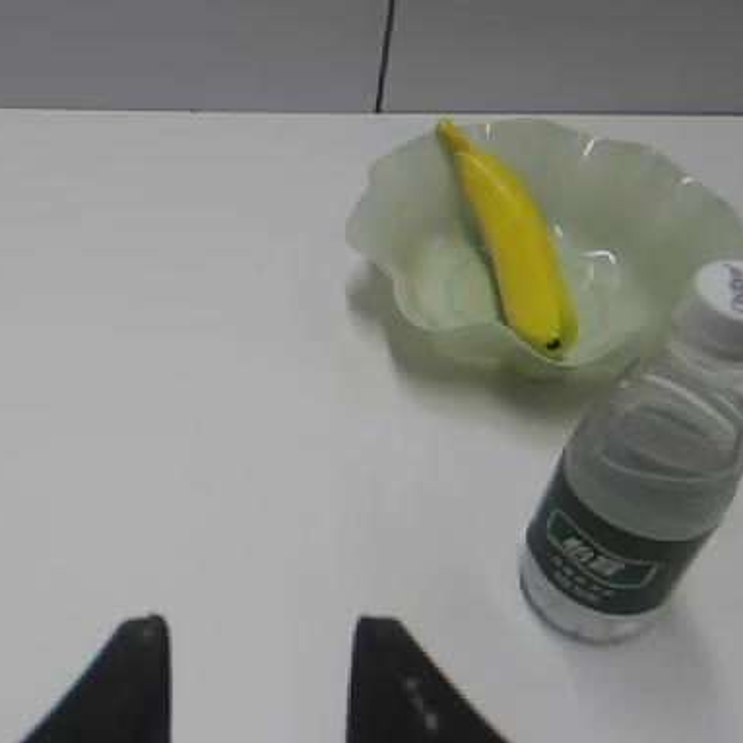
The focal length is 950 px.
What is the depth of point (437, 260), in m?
0.571
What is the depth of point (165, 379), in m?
0.503
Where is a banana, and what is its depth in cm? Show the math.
Location: (507, 233)
Edge pixels: (482, 245), (544, 223)
Size in pixels = sqrt((544 - 482)^2 + (245 - 223)^2) = 66 px
True size ≈ 3.5 cm
Distance = focal length * true size / size in pixels = 950 * 3.5 / 66 = 50.4 cm
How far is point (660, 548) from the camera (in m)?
0.346
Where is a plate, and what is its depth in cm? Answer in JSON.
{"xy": [441, 291], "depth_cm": 55.6}
